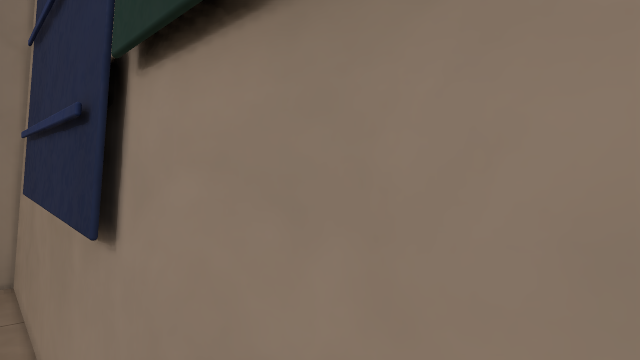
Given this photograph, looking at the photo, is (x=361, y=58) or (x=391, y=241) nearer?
(x=391, y=241)

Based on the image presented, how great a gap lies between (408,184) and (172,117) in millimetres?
423

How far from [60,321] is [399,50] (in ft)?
4.153

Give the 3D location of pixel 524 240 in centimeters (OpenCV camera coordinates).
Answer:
(11.2, 3.3, 18.7)

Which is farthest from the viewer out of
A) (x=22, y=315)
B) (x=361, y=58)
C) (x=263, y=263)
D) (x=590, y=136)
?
(x=22, y=315)

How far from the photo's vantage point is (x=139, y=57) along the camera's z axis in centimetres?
65.3

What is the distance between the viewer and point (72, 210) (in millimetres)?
788

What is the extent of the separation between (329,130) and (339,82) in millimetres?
41

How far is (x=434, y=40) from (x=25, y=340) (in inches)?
76.46

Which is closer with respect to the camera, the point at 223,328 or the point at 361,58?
the point at 361,58

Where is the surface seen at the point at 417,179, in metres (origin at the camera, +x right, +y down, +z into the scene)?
(0.067, 0.000, 0.234)

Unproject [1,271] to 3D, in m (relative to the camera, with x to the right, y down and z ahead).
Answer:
(-1.848, 0.531, 1.979)

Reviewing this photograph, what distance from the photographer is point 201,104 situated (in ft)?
1.522

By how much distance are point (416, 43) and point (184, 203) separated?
379mm

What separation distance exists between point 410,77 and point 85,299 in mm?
951

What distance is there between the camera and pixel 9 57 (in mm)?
1965

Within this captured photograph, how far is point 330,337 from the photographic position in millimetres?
281

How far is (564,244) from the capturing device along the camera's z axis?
17.5cm

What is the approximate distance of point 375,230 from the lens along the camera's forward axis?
256 mm

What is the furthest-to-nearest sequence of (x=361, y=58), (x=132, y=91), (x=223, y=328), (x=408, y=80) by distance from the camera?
1. (x=132, y=91)
2. (x=223, y=328)
3. (x=361, y=58)
4. (x=408, y=80)

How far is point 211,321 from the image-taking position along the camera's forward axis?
1.362 ft

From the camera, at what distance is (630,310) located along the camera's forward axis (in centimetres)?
15.6

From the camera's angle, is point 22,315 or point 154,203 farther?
point 22,315
